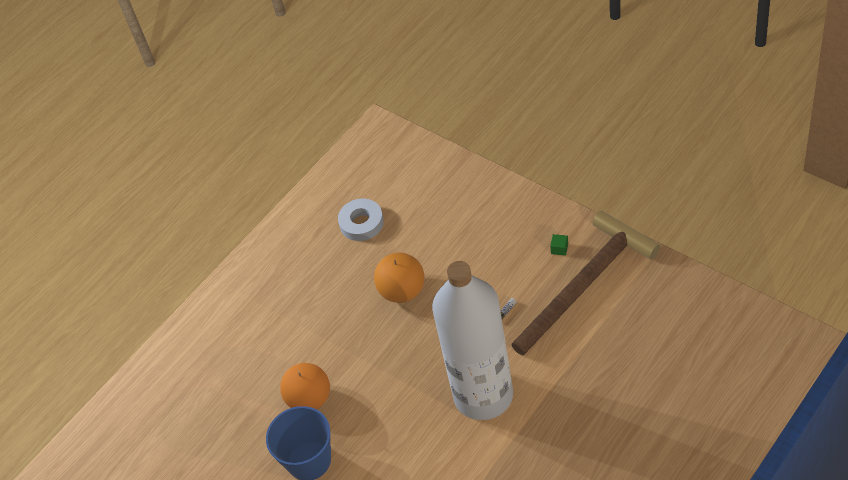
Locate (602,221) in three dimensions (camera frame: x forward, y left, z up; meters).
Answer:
(2.068, -0.276, 0.029)

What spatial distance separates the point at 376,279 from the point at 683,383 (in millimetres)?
480

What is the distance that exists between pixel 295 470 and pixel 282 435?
6.5cm

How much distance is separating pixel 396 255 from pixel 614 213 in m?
1.188

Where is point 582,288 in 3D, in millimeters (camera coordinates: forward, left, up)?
(2006, -238, -73)

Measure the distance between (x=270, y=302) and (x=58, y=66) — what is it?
1839mm

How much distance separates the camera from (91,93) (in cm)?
358.4

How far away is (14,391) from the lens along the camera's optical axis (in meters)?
3.040

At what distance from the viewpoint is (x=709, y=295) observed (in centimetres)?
199.0

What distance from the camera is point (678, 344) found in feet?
6.389

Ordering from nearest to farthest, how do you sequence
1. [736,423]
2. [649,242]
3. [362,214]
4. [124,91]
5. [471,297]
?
1. [471,297]
2. [736,423]
3. [649,242]
4. [362,214]
5. [124,91]

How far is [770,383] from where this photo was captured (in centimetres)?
188.9

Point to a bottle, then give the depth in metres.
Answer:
(473,344), 1.755 metres

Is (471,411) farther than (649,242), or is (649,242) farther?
(649,242)

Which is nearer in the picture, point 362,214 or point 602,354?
point 602,354

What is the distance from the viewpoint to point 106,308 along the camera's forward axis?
10.320 ft

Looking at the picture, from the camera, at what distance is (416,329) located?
6.643ft

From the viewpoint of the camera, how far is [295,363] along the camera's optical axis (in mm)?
2018
